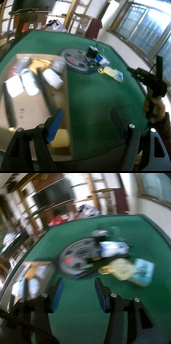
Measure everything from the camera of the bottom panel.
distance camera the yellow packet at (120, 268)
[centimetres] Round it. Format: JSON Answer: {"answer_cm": 18}
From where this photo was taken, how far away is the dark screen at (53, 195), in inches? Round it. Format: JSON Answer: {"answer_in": 58}
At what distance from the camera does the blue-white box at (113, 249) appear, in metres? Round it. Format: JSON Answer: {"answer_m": 0.20}
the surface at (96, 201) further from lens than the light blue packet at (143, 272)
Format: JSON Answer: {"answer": true}
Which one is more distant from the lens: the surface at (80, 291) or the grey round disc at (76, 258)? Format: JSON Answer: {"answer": "grey round disc at (76, 258)"}
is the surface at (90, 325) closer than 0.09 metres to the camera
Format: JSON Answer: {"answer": false}
